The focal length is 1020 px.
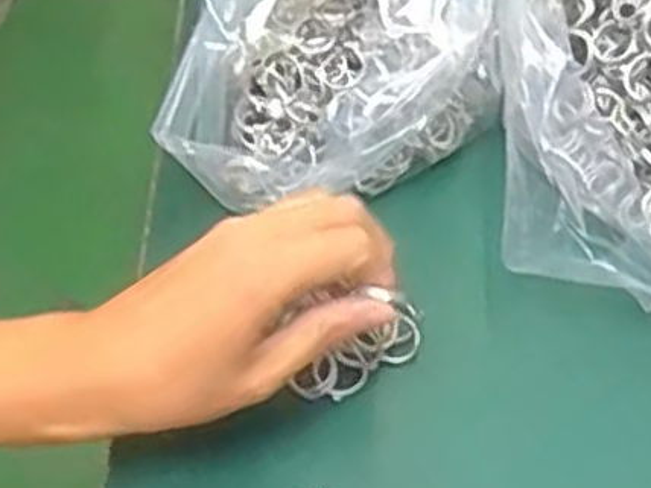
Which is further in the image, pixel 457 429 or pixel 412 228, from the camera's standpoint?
pixel 412 228

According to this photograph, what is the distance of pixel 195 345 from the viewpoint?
343 millimetres

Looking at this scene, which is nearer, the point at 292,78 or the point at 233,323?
the point at 233,323

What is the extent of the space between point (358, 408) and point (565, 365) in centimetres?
9.0

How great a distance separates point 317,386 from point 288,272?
3.52 inches

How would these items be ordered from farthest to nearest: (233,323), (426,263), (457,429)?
(426,263), (457,429), (233,323)

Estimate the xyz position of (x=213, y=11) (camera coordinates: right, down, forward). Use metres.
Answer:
(-0.049, -0.101, 0.445)

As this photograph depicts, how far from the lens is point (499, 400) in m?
0.424

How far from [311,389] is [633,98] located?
189 mm

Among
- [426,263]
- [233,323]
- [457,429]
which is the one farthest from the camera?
[426,263]

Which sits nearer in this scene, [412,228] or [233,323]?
[233,323]

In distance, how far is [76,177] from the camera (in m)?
1.325

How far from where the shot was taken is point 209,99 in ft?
1.505

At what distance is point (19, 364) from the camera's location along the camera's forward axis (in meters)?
0.356

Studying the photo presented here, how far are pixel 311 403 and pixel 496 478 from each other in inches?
3.12

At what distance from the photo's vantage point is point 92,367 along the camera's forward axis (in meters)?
0.347

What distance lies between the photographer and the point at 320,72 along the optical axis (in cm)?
47.0

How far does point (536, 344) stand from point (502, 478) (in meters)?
0.063

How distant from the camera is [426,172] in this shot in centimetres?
49.2

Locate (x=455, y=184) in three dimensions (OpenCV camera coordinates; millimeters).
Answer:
(62, -28, 490)

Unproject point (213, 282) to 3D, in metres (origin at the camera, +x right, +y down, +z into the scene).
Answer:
(-0.038, 0.013, 0.344)

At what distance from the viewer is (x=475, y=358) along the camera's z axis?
43.5cm

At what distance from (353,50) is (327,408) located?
0.165 m
